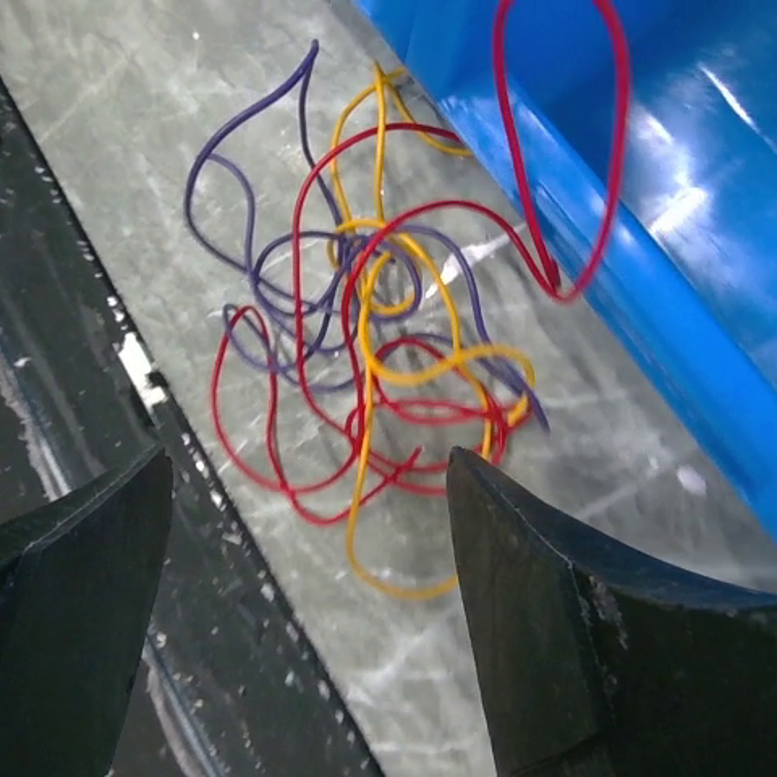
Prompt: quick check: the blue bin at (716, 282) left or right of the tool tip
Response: right

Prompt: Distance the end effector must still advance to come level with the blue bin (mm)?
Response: 44

